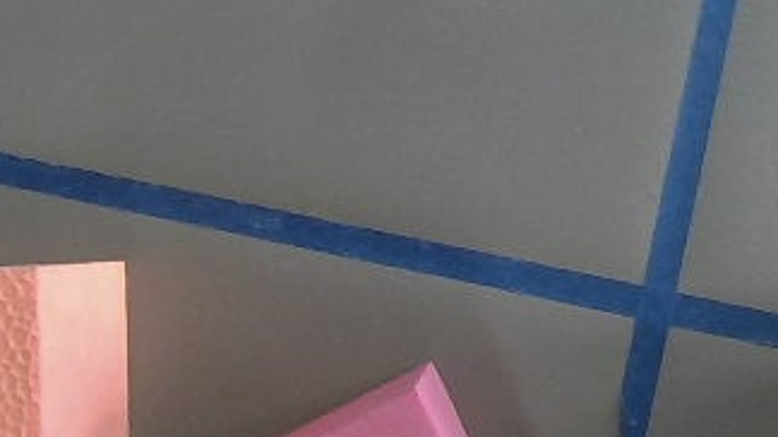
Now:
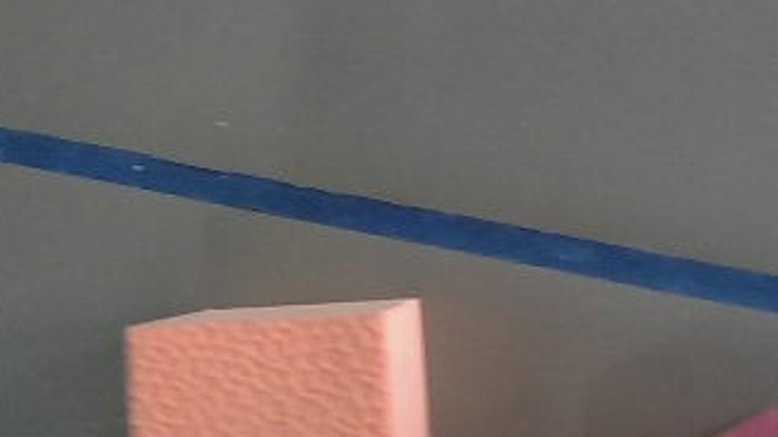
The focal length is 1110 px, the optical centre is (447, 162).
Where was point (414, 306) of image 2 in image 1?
[117, 267]
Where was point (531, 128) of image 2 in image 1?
[229, 107]
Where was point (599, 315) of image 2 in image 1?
[283, 277]
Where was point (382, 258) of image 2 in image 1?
[93, 223]
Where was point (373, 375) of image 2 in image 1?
[24, 321]
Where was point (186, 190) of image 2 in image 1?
out of view
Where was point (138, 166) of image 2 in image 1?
out of view
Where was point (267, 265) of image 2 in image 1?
out of view
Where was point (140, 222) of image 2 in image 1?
out of view
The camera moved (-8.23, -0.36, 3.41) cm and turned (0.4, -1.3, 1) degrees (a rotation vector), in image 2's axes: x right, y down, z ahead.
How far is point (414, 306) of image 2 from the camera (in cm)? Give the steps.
Same point in image 1: (117, 267)
Lens distortion: small
Corrected for the turn = (117, 267) rotated by (-0.4, 1.3, -1) degrees = (146, 280)
Disparity in x = 146 - 414 = -268 px
Pixels from centre = 146 - 447 = -301 px
Depth = (focal length × move right - pixels from centre × move ahead) / disparity = (1110 × (-8.23) - (-301) × 3.41) / (-268) = (-9135.3 - (-1026.41)) / (-268) = -8108.89 / (-268) = 30.3 cm
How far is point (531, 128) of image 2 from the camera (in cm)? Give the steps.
Same point in image 1: (229, 107)
Lens distortion: small
Corrected for the turn = (229, 107) rotated by (-0.4, 1.3, -1) degrees = (254, 119)
Disparity in x = 254 - 531 = -277 px
Pixels from centre = 254 - 447 = -193 px
Depth = (focal length × move right - pixels from centre × move ahead) / disparity = (1110 × (-8.23) - (-193) × 3.41) / (-277) = (-9135.3 - (-658.13)) / (-277) = -8477.17 / (-277) = 30.6 cm
